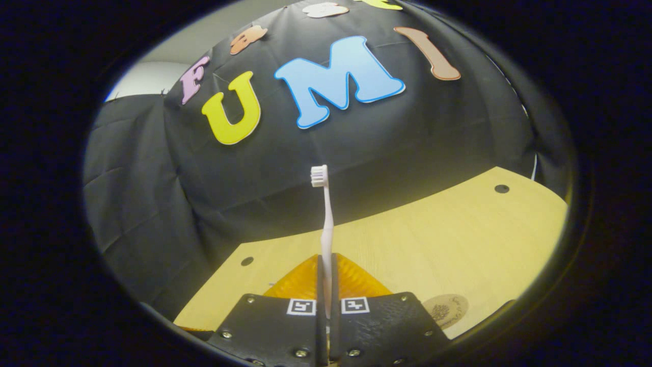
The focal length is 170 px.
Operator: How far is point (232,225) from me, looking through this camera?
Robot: approximately 671 mm
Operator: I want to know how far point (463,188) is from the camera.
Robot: approximately 395 mm
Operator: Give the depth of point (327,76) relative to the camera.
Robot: approximately 382 mm
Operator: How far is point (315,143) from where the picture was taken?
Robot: approximately 492 mm
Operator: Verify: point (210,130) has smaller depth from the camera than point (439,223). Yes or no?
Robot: no
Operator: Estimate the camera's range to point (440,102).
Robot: approximately 334 mm
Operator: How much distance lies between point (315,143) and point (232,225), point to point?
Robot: approximately 576 mm
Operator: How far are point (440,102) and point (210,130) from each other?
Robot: approximately 861 mm
